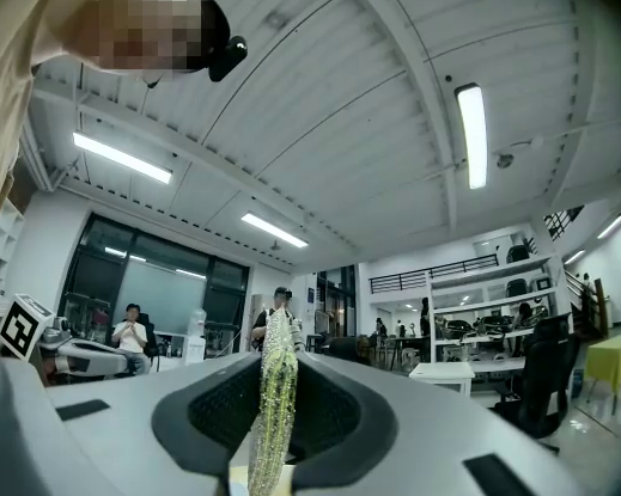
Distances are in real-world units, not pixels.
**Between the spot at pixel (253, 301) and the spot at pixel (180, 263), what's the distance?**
6.4 ft

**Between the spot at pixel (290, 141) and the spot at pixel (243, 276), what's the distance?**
12.4 ft

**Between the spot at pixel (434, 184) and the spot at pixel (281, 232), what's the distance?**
7.9 ft

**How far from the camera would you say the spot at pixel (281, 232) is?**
9.4 ft

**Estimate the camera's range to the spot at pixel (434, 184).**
7.9 ft

